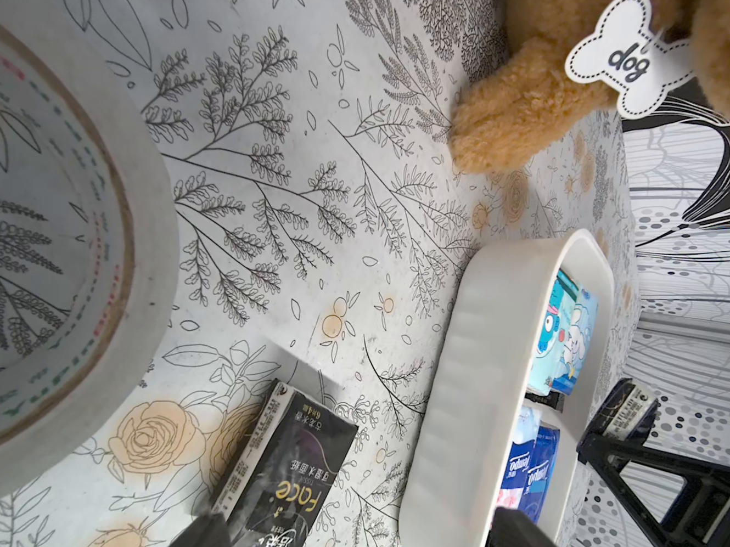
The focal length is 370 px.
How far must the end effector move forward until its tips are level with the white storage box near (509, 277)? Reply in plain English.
Estimated 152 mm.
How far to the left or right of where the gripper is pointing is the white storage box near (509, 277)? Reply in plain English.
Should be 96 mm right.
